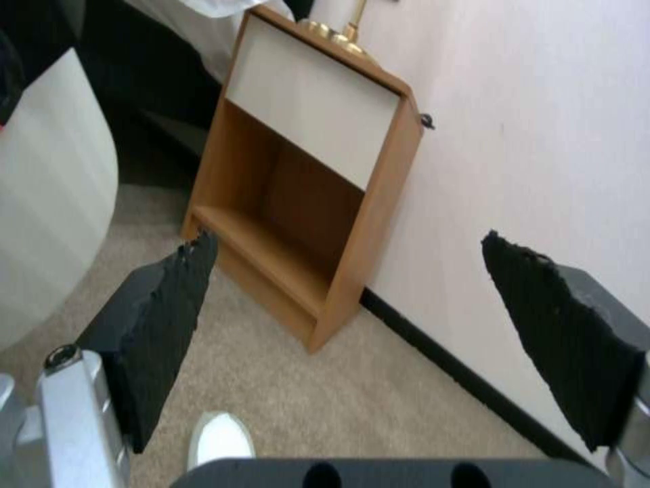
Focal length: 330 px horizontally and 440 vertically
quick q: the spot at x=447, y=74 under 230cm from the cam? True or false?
True.
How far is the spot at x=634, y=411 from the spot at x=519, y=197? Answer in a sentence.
They're about 93.6cm apart.
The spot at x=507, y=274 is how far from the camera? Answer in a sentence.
I'd estimate 11.1cm.
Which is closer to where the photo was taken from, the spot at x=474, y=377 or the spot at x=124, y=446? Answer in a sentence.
The spot at x=124, y=446 is nearer.
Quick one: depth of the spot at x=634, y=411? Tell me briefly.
7.2cm, roughly.
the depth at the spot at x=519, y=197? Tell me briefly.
Roughly 88.1cm.
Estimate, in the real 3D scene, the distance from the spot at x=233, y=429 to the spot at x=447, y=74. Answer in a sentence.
It comes to 89.2cm.
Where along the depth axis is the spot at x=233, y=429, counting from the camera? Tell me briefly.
Somewhere near 40.1cm.
